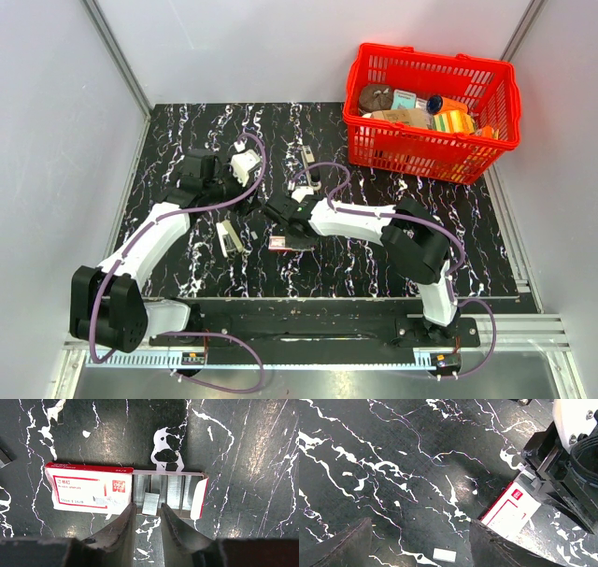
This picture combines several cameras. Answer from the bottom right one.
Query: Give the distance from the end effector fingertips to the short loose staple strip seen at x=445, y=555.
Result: Something like 14.3cm.
